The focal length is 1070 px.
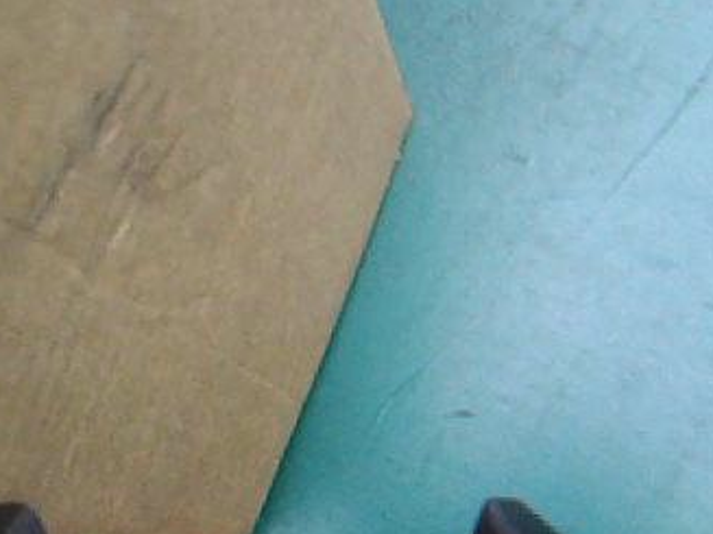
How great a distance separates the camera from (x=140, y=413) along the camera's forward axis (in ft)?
0.499

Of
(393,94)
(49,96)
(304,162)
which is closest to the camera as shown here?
(49,96)

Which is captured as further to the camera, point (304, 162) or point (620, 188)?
point (620, 188)

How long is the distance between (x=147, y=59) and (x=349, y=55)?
0.068 metres

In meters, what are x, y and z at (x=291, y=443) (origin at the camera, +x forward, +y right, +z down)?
(0.236, -0.014, 0.039)

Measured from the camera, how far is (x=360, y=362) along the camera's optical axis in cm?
23.6

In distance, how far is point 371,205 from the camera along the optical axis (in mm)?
233

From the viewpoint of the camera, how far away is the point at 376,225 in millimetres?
241

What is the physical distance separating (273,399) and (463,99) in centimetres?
8.1

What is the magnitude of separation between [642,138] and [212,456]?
0.114m

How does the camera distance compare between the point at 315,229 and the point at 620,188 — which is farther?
the point at 620,188

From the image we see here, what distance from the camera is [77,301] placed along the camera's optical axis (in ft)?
0.406

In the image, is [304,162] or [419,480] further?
[419,480]

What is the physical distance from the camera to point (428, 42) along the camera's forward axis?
24.7cm

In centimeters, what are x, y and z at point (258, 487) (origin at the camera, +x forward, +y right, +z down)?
(22.4, -2.0, 4.6)

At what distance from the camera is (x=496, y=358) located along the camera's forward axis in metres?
0.232

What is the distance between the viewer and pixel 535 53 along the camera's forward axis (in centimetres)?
24.2

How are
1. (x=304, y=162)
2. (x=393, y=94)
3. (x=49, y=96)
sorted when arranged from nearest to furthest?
(x=49, y=96) < (x=304, y=162) < (x=393, y=94)

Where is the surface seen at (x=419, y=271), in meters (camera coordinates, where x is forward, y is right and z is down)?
(0.238, 0.014, 0.001)

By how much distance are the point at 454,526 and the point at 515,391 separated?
0.102ft

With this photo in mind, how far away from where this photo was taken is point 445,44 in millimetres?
246
